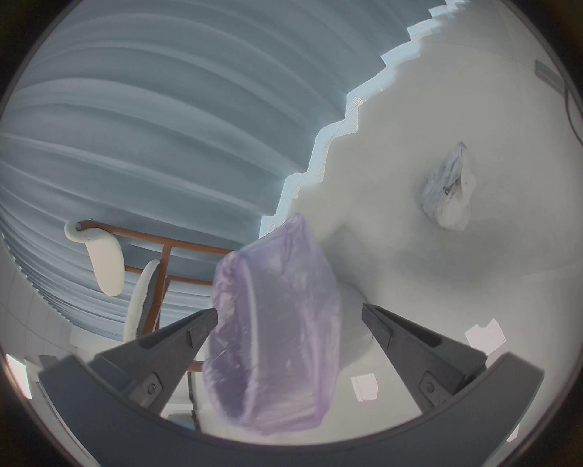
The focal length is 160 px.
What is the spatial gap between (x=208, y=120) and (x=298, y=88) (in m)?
0.26

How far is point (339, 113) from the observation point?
1.314 feet

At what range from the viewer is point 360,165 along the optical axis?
0.36 m

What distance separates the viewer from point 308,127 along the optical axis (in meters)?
0.47

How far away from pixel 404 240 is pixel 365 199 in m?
0.13

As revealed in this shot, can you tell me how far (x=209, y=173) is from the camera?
463 mm

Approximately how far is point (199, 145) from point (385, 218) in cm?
56.1

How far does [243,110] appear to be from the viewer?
369 mm

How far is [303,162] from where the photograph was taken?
49.4 centimetres

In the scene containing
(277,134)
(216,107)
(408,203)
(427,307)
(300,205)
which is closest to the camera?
(427,307)

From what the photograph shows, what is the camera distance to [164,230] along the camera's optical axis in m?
0.53

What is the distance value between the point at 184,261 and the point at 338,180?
78.2cm

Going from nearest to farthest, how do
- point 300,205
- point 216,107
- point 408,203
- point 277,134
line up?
point 408,203 → point 216,107 → point 277,134 → point 300,205

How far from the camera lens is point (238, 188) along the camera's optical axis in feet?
1.73

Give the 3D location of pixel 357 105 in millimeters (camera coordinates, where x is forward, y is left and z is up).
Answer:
(407, -220, 422)

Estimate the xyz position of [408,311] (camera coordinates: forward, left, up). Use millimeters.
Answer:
(207, -194, -126)

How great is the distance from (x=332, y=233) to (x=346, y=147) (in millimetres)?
261

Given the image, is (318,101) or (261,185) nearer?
(318,101)

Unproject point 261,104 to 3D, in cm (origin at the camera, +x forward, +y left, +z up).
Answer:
(38.4, 8.7, 38.5)

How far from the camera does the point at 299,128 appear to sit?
1.517 ft

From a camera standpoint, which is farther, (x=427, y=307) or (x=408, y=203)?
(x=408, y=203)

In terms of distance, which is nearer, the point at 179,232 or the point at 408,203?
the point at 408,203

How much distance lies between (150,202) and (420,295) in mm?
799
